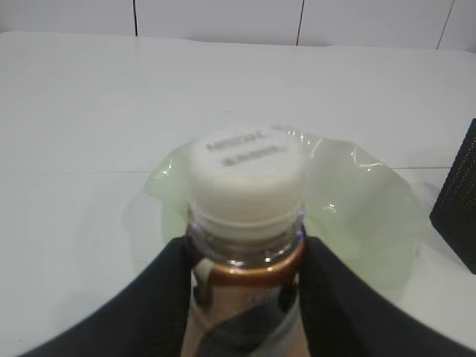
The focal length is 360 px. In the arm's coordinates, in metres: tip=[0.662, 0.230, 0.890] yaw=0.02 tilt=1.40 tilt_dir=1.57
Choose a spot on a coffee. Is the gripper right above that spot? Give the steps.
Coffee: pixel (247, 178)
Going straight down, the gripper lands at: (245, 263)
Gap right in the image ≈ -0.005 m
Gap up in the image ≈ -0.017 m (measured parallel to the ground, though from here the point appears above the landing spot)
Image right, in the arm's axes = (cos(yaw), sin(yaw)) = (cos(0.02), sin(0.02)) = (1.000, 0.020)
Image up, in the arm's axes = (-sin(yaw), cos(yaw)) = (-0.020, 1.000)
Move = gap right * image right + gap up * image up = -0.005 * (1.000, 0.020) + (-0.017) * (-0.020, 1.000) = (-0.005, -0.017) m
New position = tip + move = (0.662, 0.230) + (-0.005, -0.017) = (0.657, 0.213) m
Distance to move = sqrt((-0.005)^2 + (-0.017)^2) = 0.018 m
Lined up (within 0.02 m)? 0.018 < 0.02, so yes
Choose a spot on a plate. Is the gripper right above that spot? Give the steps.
Plate: pixel (372, 167)
Going straight down, the gripper lands at: (245, 263)
Gap right in the image ≈ 0.129 m
Gap up in the image ≈ 0.204 m
Image right, in the arm's axes = (cos(yaw), sin(yaw)) = (cos(0.02), sin(0.02)) = (1.000, 0.020)
Image up, in the arm's axes = (-sin(yaw), cos(yaw)) = (-0.020, 1.000)
Move = gap right * image right + gap up * image up = 0.129 * (1.000, 0.020) + 0.204 * (-0.020, 1.000) = (0.125, 0.207) m
New position = tip + move = (0.662, 0.230) + (0.125, 0.207) = (0.787, 0.437) m
Distance to move = sqrt(0.125^2 + 0.207^2) = 0.242 m
Lined up (within 0.02 m)? 0.242 >= 0.02, so no
